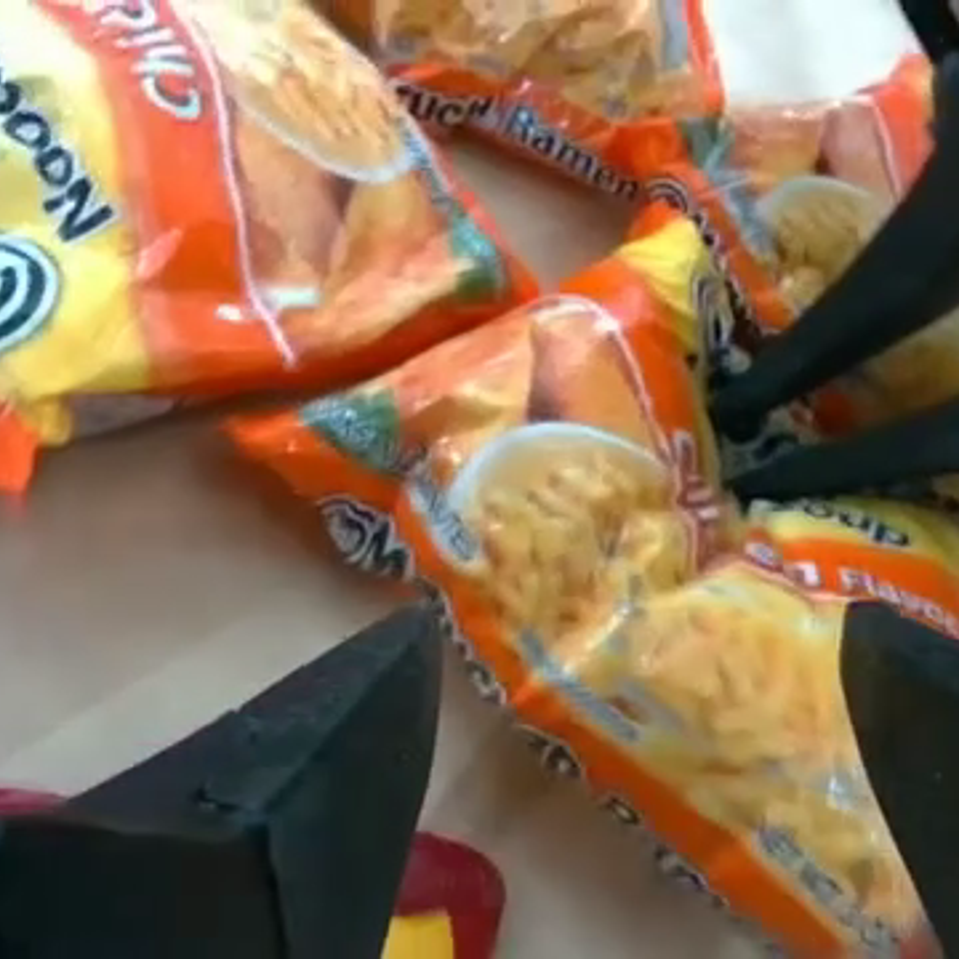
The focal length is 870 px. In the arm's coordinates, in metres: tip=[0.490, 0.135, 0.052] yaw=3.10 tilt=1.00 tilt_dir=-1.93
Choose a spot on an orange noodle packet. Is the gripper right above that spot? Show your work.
Orange noodle packet: pixel (614, 576)
Spot straight below the gripper: (545, 711)
Offset right in the image ≈ 0.007 m
Offset up in the image ≈ 0.019 m
Image right, in the arm's axes = (cos(yaw), sin(yaw)) = (cos(3.10), sin(3.10)) = (-0.999, 0.042)
Image up, in the arm's axes = (-sin(yaw), cos(yaw)) = (-0.042, -0.999)
Move = offset right * image right + offset up * image up = 0.007 * (-0.999, 0.042) + 0.019 * (-0.042, -0.999) = (-0.008, -0.019) m
Target = tip + move = (0.490, 0.135) + (-0.008, -0.019) = (0.482, 0.116) m
Length of the move = sqrt((-0.008)^2 + (-0.019)^2) = 0.021 m
Lined up (within 0.02 m)? 0.021 >= 0.02, so no
